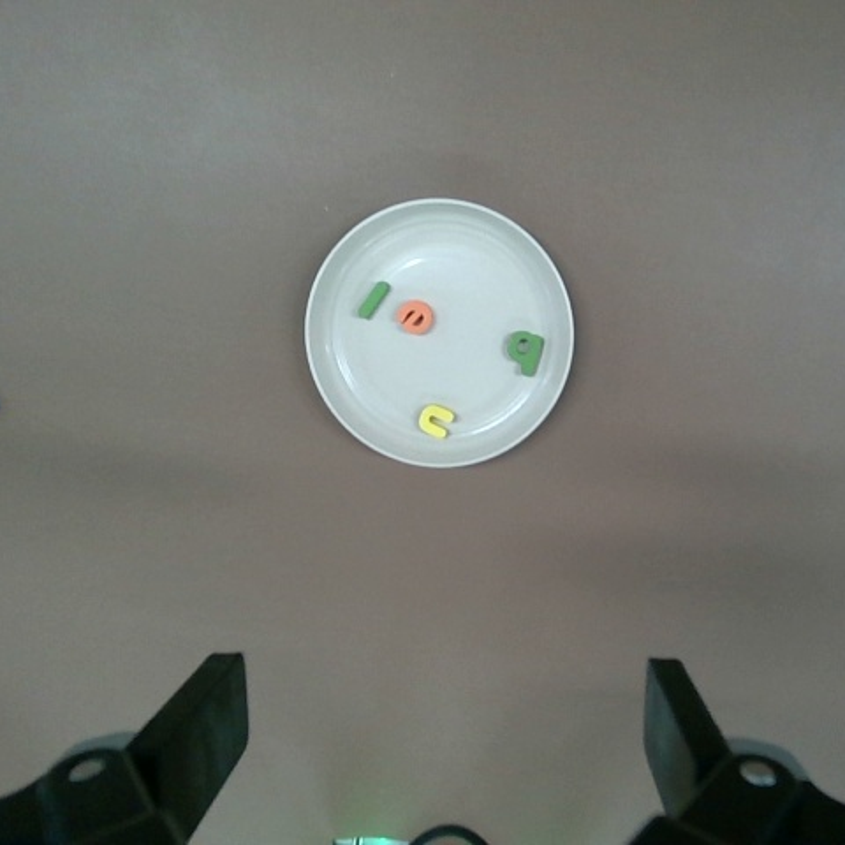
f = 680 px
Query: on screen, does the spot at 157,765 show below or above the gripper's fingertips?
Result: below
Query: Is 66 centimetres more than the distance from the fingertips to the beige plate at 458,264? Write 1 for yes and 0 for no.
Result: 1
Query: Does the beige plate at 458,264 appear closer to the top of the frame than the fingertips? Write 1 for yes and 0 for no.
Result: 1
